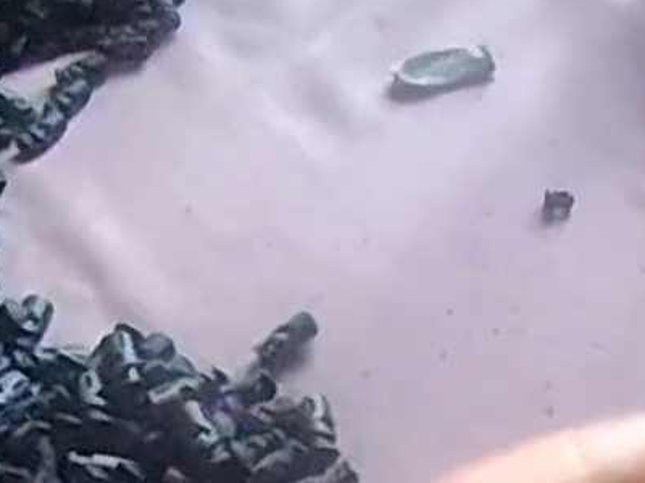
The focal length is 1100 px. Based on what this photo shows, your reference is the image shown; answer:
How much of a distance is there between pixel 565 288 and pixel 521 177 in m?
0.08

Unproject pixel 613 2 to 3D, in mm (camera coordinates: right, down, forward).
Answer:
(179, -148, 660)

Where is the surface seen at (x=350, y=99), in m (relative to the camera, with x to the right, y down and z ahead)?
(0.016, -0.079, 0.610)

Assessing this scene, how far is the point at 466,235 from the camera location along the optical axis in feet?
1.72

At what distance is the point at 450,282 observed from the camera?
1.641 ft

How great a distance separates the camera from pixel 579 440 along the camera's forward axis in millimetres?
285

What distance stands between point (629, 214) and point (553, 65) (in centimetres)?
12.7

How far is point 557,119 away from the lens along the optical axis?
1.924 ft

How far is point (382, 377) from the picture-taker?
1.519ft

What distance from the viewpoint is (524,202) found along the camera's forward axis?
1.778 feet

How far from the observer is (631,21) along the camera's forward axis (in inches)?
25.05

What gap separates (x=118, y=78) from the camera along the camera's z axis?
622 millimetres

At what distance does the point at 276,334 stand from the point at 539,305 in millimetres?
118

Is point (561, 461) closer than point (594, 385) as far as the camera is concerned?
Yes

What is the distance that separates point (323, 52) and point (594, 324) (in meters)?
0.25

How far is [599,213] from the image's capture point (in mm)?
532

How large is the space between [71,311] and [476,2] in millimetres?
325

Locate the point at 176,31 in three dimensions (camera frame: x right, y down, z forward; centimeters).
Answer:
(-8.4, -12.3, 64.7)

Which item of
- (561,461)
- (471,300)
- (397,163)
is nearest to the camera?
(561,461)

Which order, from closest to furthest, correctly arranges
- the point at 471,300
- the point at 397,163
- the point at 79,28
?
the point at 471,300
the point at 397,163
the point at 79,28

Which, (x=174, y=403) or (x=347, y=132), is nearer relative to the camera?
(x=174, y=403)

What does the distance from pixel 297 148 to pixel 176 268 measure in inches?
3.95

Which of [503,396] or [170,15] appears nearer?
[503,396]
